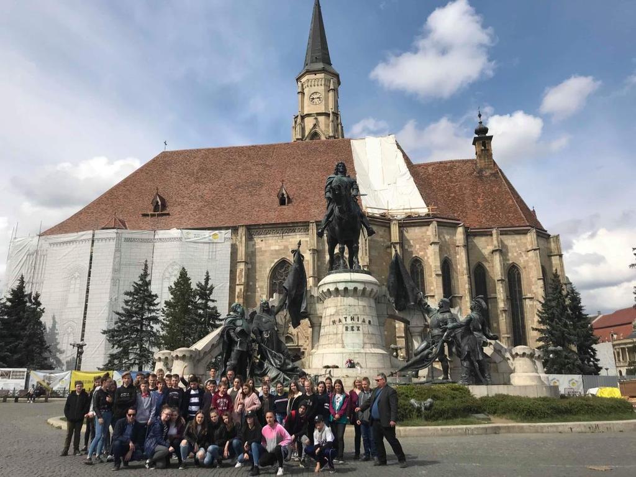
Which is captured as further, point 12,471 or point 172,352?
point 172,352

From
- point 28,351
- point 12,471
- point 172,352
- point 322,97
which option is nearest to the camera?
point 12,471

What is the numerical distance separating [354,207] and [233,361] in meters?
5.03

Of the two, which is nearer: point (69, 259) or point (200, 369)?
point (200, 369)

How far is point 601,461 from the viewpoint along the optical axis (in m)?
6.21

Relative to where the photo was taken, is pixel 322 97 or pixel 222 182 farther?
pixel 322 97

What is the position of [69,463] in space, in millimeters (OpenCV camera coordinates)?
(-3292, 2975, 6488)

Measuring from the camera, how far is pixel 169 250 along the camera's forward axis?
98.8 ft

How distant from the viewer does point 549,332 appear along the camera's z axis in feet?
88.8

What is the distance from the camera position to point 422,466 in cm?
596

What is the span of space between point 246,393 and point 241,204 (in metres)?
26.5

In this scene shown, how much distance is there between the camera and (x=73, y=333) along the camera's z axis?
28828 mm

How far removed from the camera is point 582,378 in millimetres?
21203

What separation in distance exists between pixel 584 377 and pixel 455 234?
11.8 m

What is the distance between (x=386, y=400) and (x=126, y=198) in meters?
31.3

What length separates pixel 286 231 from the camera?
98.3ft

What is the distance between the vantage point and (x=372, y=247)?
29438mm

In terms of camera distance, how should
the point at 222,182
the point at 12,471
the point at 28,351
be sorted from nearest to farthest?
the point at 12,471 → the point at 28,351 → the point at 222,182

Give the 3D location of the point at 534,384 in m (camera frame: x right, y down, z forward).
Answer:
(5.39, 3.62, 12.21)

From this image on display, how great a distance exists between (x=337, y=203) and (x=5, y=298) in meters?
25.8

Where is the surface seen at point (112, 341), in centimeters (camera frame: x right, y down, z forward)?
(-1138, 570, 2711)

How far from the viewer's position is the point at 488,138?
121 ft

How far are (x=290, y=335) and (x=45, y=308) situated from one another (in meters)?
15.3
